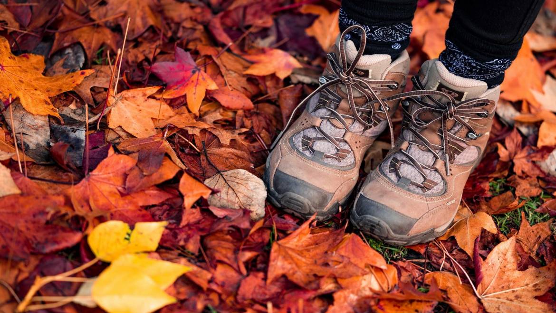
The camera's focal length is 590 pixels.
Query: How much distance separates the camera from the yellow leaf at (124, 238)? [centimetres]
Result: 59.5 cm.
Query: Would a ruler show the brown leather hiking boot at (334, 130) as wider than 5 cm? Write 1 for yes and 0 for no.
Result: 1
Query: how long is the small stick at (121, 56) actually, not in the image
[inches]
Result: 4.0 in.
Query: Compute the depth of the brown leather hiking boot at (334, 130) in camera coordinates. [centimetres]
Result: 72.2 cm.
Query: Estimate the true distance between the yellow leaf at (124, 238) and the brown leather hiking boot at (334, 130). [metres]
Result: 0.281 m.
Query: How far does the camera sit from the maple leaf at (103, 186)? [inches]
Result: 25.5 in.
